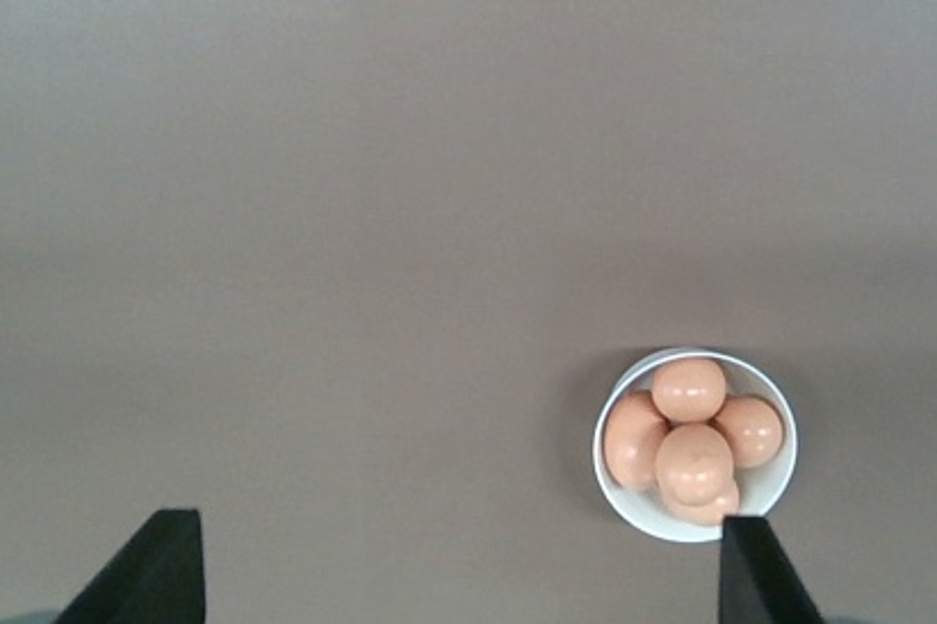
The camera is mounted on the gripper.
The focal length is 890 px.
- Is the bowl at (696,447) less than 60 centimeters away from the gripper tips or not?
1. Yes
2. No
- 1
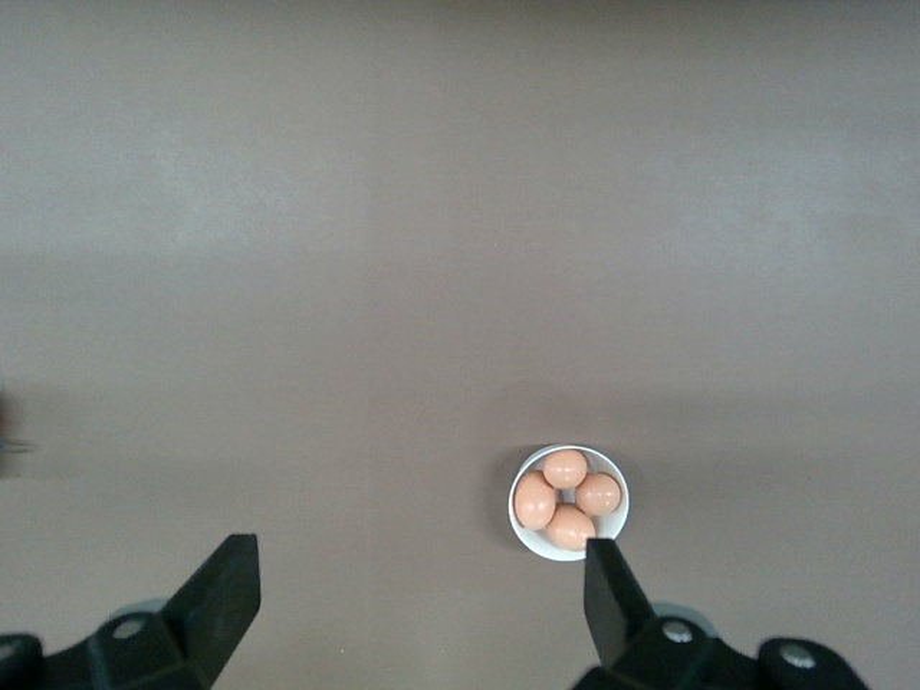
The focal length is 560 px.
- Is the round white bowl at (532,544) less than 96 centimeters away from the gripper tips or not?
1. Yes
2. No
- 1
